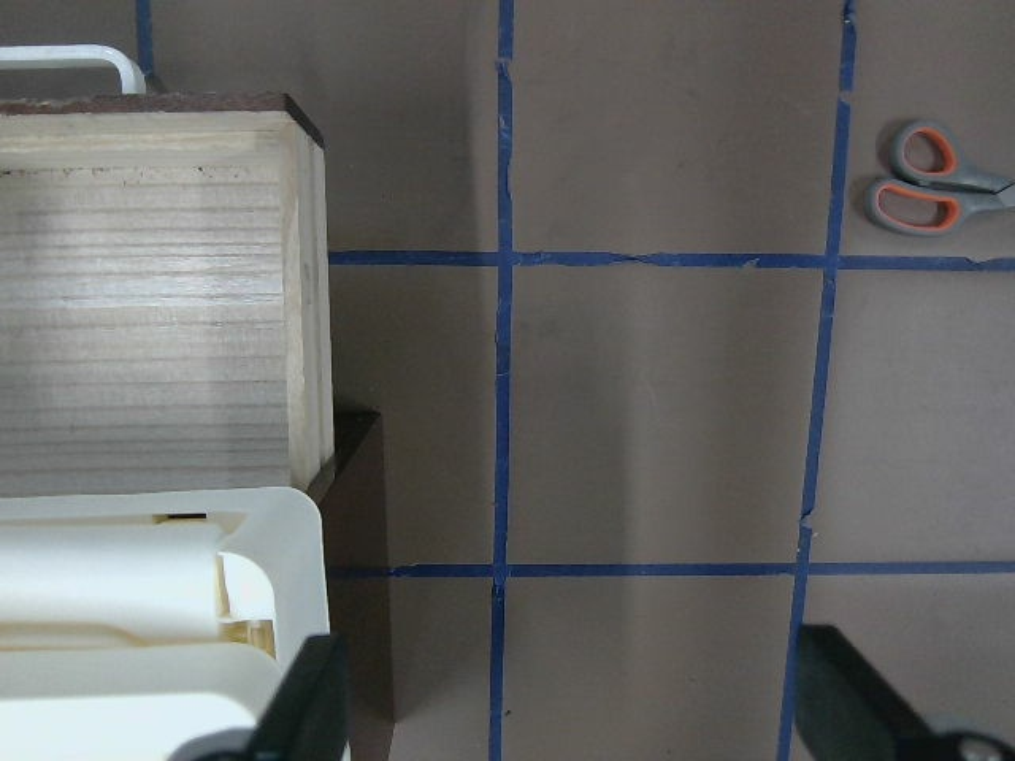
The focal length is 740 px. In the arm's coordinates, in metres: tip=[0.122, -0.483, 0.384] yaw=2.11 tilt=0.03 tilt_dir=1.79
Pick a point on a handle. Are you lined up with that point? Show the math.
Handle: pixel (22, 56)
Going straight down, the gripper lands at: (511, 395)
Gap right in the picture ≈ -0.245 m
Gap up in the picture ≈ 0.200 m
Picture right, in the arm's axes = (cos(yaw), sin(yaw)) = (cos(2.11), sin(2.11)) = (-0.513, 0.858)
Picture up, in the arm's axes = (-sin(yaw), cos(yaw)) = (-0.858, -0.513)
Move = gap right × picture right + gap up × picture up = -0.245 × (-0.513, 0.858) + 0.200 × (-0.858, -0.513) = (-0.046, -0.313) m
Target = tip + move = (0.122, -0.483) + (-0.046, -0.313) = (0.076, -0.796) m
Distance to move = √((-0.046)² + (-0.313)²) = 0.316 m
Lined up (within 0.02 m)? 0.316 ≥ 0.02, so no
